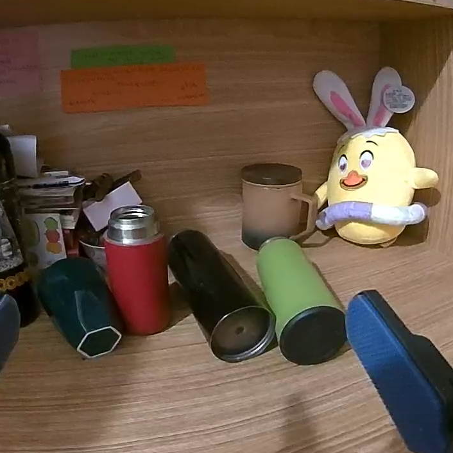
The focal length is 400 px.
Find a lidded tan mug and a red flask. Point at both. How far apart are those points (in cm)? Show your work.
Lidded tan mug: at (272, 213), depth ≈ 54.8 cm
Red flask: at (137, 274), depth ≈ 37.0 cm
Offset in the image plane ≈ 17.6 cm
Depth offset = 54.8 − 37.0 = 17.8 cm
Straight-line distance = √(offset in the image plane² + depth offset²) = √(17.6² + 17.8²) = 25.0 cm
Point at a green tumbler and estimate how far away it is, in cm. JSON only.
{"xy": [299, 300], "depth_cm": 33.5}
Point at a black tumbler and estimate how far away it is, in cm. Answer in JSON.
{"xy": [222, 303], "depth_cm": 34.7}
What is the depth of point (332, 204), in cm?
57.4
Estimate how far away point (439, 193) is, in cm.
50.9
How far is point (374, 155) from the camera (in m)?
0.521
